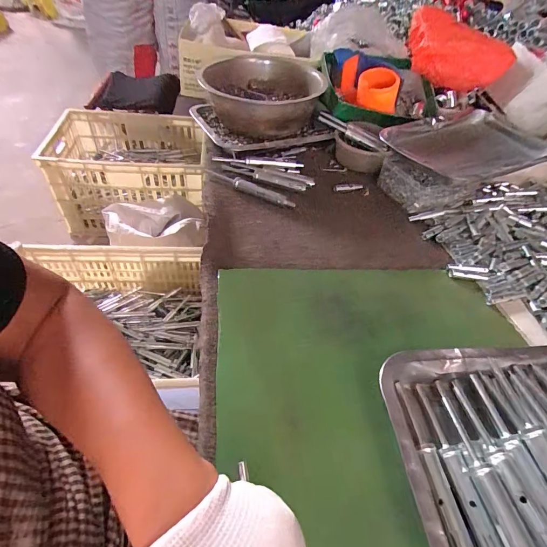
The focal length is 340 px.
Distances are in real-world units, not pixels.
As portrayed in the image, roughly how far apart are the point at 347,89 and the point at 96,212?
0.88 meters

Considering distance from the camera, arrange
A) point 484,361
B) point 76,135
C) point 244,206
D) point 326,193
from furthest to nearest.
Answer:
point 76,135
point 326,193
point 244,206
point 484,361

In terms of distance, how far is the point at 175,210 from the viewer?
1012mm

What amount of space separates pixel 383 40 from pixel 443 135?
27.1 cm

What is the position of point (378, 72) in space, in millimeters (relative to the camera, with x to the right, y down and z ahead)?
(188, -358, 607)

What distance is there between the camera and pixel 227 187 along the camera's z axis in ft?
1.75

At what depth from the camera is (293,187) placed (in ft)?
1.82

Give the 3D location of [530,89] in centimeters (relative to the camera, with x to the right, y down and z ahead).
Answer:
(50.2, -36.0, 66.7)

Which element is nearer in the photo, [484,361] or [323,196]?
[484,361]

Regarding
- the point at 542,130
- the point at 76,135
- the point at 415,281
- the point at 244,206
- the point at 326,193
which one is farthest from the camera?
the point at 76,135

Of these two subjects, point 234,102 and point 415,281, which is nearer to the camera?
point 415,281

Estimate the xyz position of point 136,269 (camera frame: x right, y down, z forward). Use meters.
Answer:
(-0.352, -0.009, 0.878)

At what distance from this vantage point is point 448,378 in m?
0.34

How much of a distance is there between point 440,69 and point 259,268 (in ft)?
1.81

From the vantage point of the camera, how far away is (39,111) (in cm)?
151.6

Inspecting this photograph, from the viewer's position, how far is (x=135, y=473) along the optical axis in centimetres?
21.4

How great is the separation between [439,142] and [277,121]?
29.2 cm

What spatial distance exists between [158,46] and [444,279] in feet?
6.55

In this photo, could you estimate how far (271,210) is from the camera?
0.52 metres

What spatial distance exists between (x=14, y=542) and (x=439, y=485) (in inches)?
12.09

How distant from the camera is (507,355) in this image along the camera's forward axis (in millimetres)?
341

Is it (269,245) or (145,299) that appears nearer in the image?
(269,245)

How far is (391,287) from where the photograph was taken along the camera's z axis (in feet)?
1.44
